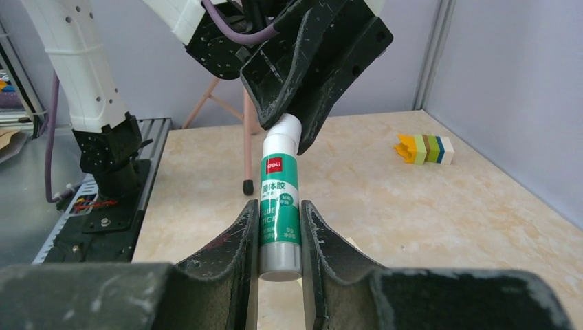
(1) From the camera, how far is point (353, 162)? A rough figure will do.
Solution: That's 25 in.
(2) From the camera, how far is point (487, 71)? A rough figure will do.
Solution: That's 26 in.
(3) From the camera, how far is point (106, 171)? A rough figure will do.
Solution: That's 19 in.
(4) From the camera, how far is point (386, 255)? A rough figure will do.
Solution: That's 17 in.
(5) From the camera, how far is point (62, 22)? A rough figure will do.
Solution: That's 14 in.
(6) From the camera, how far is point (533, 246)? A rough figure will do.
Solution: That's 18 in.
